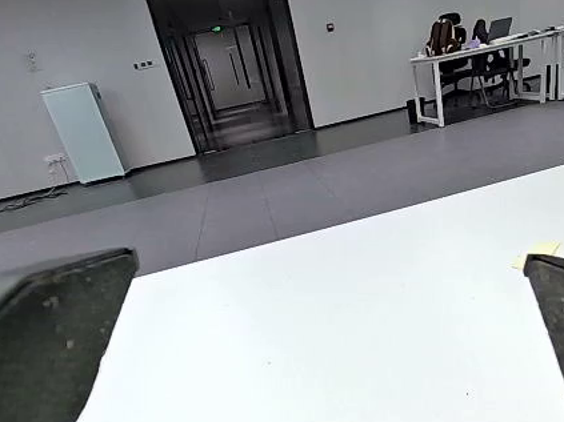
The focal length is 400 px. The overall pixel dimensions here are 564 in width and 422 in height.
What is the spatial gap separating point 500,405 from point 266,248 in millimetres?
274

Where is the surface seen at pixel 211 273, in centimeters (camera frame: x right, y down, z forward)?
(-6.6, 6.0, 39.3)

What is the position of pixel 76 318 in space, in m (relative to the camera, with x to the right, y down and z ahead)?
(-0.038, 0.020, 0.080)

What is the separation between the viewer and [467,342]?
22.0 cm

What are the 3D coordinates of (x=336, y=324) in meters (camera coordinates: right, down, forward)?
(0.037, 0.077, 0.269)

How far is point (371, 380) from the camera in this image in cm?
21.5

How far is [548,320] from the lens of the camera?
0.080 metres

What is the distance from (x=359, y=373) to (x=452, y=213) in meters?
0.230

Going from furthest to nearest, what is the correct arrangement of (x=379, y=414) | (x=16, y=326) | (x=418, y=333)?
1. (x=418, y=333)
2. (x=379, y=414)
3. (x=16, y=326)

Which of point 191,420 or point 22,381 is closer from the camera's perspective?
point 22,381

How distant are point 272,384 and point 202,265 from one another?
202mm

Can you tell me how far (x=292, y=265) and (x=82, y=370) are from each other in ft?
0.956

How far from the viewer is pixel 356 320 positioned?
26.7 cm

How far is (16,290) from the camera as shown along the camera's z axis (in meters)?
0.067

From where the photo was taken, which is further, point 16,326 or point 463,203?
point 463,203

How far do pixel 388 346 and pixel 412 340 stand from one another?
0.050 feet

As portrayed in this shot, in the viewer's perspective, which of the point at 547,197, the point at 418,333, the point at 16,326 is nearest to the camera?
the point at 16,326

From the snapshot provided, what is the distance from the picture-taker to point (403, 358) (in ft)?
0.728

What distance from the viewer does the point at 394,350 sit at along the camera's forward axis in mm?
231

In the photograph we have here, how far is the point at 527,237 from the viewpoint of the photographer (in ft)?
1.026

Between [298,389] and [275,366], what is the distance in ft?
0.086

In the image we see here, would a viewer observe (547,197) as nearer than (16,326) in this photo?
No

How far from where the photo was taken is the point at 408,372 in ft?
0.696
